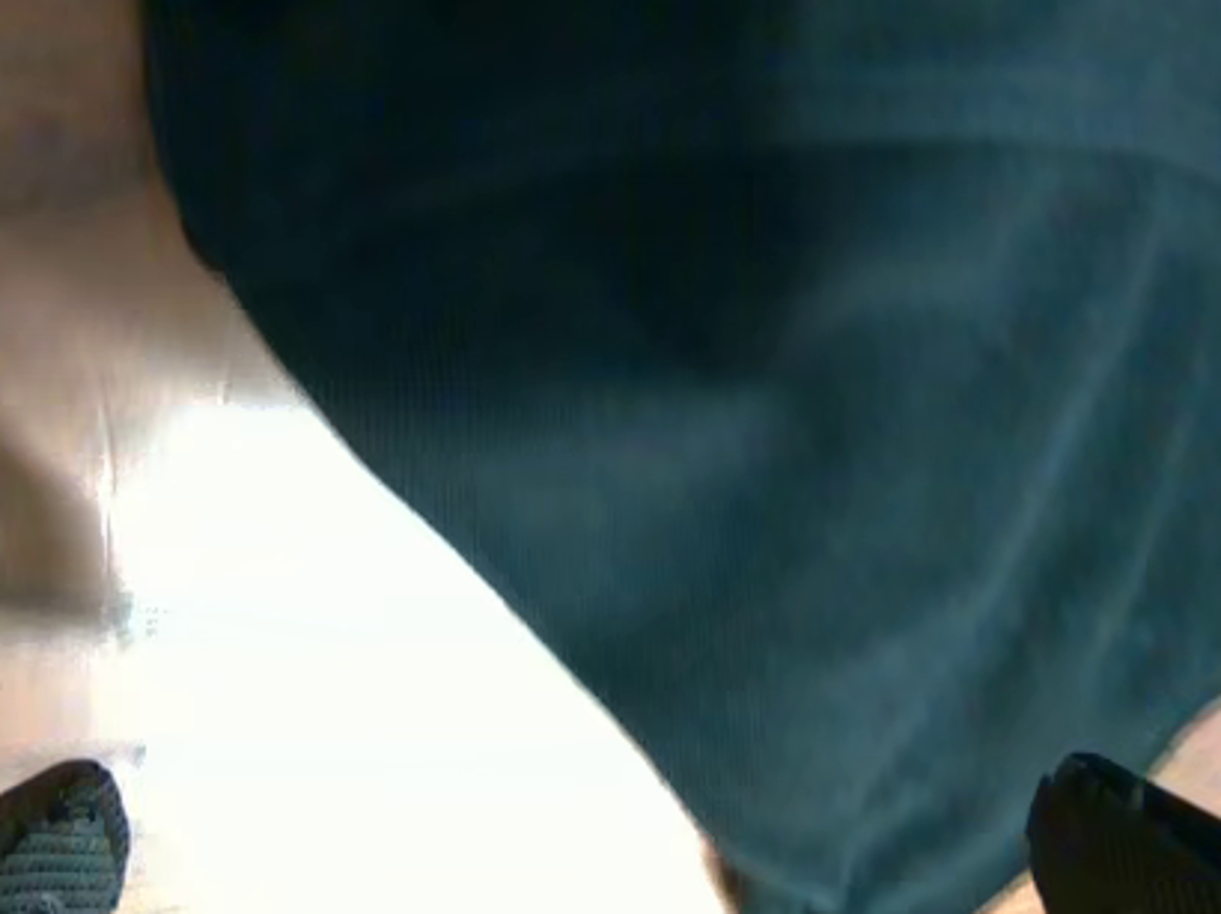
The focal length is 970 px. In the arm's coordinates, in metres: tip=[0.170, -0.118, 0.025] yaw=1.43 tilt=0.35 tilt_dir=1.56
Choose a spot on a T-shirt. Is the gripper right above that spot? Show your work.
T-shirt: at (888, 284)
Going straight down, the gripper lands at: (476, 607)
Offset right in the picture: about 0.058 m
Offset up in the picture: about 0.041 m
Picture right, in the arm's axes = (cos(yaw), sin(yaw)) = (cos(1.43), sin(1.43)) = (0.140, 0.990)
Picture up, in the arm's axes = (-sin(yaw), cos(yaw)) = (-0.990, 0.140)
Move = offset right * picture right + offset up * picture up = 0.058 * (0.140, 0.990) + 0.041 * (-0.990, 0.140) = (-0.032, 0.063) m
Target = tip + move = (0.170, -0.118) + (-0.032, 0.063) = (0.138, -0.055) m
Distance to move = sqrt((-0.032)^2 + 0.063^2) = 0.071 m
Lined up (within 0.02 m)? 0.071 >= 0.02, so no
